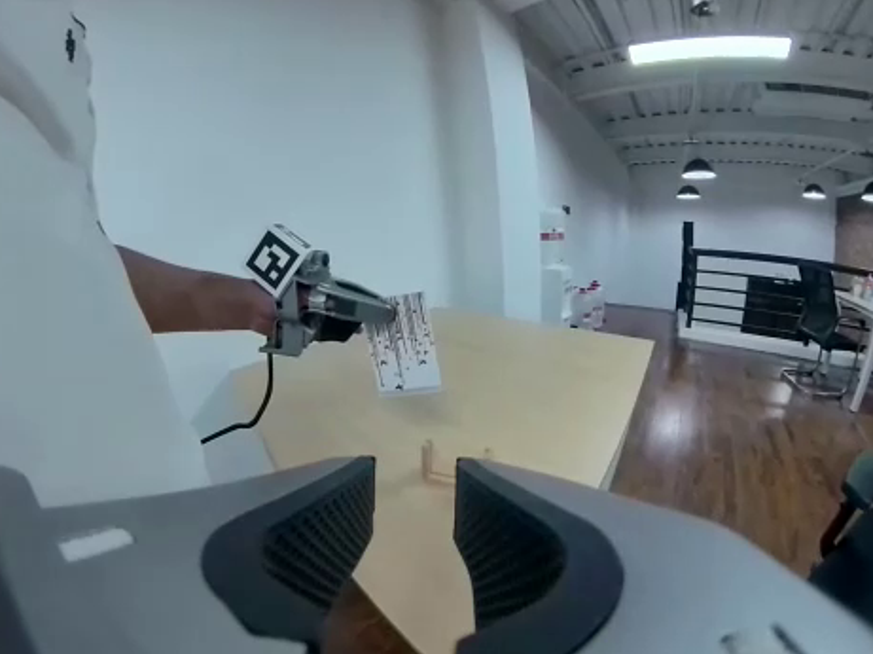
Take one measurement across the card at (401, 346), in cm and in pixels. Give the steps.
Real size ≈ 12.7 cm
Edge pixels: (391, 296), (411, 393)
Size in the image = √((411 − 391)² + (393 − 296)²) = 99 px
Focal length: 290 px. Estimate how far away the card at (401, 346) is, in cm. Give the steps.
Distance = focal length × real size / size in the image = 290 × 12.7 / 99 = 37.2 cm
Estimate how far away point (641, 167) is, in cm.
399.6
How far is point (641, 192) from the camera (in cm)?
408.9
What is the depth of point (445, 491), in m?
0.362
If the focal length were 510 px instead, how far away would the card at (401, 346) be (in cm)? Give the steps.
Distance = focal length × real size / size in the image = 510 × 12.7 / 99 = 65.4 cm
